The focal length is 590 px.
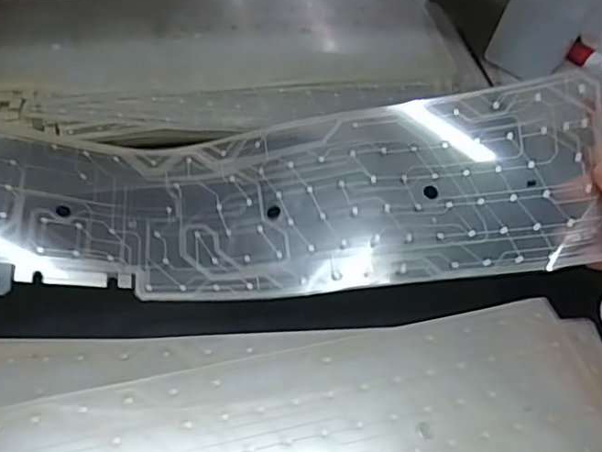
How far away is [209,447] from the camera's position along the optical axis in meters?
0.282

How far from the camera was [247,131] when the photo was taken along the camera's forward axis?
0.381 m

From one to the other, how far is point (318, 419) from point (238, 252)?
104 mm

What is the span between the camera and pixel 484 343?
1.117 ft

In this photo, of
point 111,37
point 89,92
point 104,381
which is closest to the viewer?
point 104,381

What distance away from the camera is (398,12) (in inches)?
18.82

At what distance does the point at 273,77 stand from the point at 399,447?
0.834 feet

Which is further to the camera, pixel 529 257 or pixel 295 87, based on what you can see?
pixel 295 87

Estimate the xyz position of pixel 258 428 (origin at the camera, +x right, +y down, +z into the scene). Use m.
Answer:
(-0.021, 0.101, 0.291)

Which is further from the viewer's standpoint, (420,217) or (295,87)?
(295,87)

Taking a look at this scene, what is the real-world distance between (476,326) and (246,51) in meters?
0.243

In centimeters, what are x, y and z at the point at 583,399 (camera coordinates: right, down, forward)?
(14.8, 9.2, 32.5)

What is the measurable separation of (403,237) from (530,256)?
72 mm

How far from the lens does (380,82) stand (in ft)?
1.396

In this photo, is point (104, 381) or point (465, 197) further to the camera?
point (465, 197)

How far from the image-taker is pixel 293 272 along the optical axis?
33.6 cm

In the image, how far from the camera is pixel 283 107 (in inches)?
15.75

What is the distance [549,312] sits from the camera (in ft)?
1.177

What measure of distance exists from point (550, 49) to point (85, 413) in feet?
1.466

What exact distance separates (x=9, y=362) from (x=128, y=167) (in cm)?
13.6

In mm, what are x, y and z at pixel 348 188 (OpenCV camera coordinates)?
(27, -22, 353)

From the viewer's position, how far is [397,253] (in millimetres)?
345

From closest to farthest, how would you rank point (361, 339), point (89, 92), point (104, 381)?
point (104, 381), point (361, 339), point (89, 92)
